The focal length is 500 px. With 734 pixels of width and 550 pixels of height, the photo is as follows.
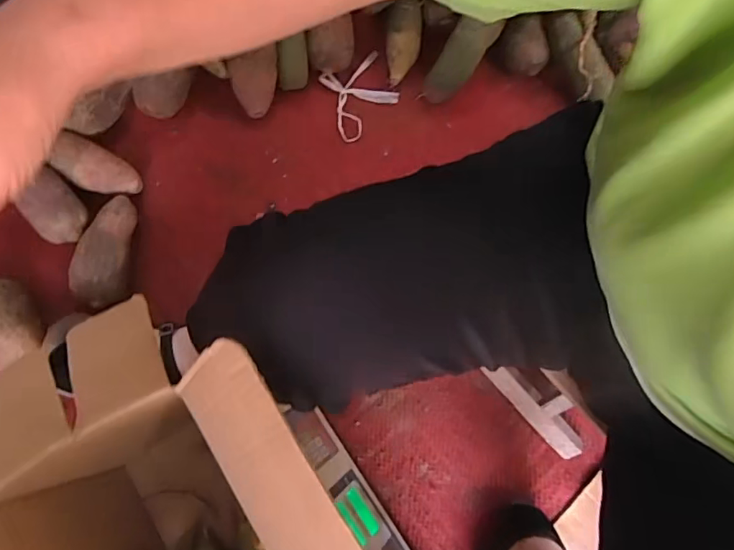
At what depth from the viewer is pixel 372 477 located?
0.652 metres

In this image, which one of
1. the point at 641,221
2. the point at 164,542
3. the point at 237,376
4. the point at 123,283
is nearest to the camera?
the point at 237,376

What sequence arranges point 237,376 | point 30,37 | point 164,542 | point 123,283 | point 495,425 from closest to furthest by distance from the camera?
1. point 30,37
2. point 237,376
3. point 164,542
4. point 123,283
5. point 495,425

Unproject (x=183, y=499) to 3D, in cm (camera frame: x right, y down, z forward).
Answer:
(-19.8, 24.1, 51.2)

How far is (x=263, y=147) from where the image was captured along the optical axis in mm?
755

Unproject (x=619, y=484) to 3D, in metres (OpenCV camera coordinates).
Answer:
(0.215, 0.182, 0.468)

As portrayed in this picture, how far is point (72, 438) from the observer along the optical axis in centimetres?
28.1

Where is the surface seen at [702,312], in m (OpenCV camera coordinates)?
(0.156, 0.018, 0.263)

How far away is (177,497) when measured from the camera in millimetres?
511

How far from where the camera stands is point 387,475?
0.660 metres

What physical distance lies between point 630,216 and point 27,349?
0.647 meters

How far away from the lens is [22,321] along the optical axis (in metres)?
0.585

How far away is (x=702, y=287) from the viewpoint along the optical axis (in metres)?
0.256

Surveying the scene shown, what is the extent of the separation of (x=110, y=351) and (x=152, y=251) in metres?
0.402

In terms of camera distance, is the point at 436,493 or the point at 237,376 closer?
the point at 237,376

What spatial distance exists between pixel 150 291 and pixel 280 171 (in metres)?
0.263

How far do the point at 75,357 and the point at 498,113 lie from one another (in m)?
0.718

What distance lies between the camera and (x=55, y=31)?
0.177 m

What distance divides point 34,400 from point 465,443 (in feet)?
1.776

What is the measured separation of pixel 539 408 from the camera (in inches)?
27.52

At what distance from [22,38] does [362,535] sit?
59.2 centimetres

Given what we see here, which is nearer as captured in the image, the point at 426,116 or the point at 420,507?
the point at 420,507

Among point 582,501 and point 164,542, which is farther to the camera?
point 582,501
